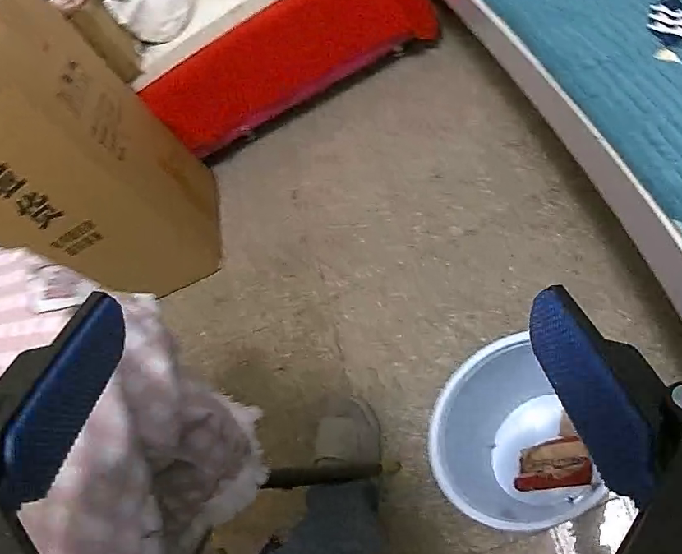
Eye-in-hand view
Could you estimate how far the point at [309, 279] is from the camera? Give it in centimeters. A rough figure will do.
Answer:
114 cm
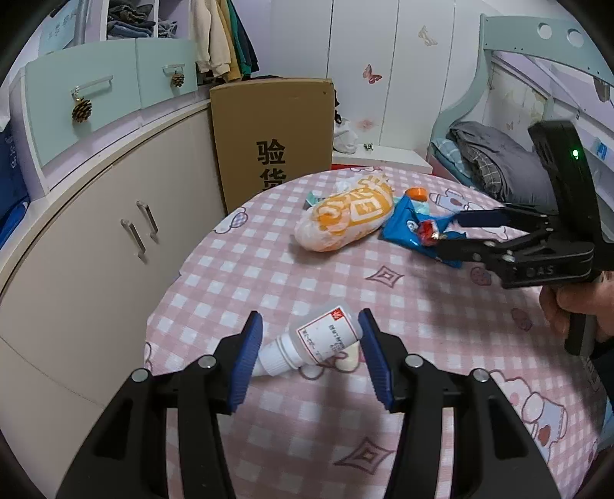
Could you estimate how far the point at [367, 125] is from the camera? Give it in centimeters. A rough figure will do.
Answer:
135 cm
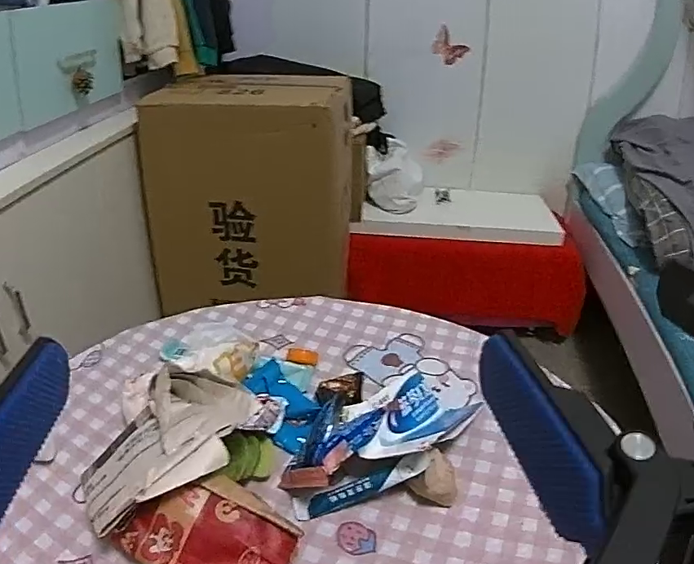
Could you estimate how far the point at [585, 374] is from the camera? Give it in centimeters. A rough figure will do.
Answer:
149 cm
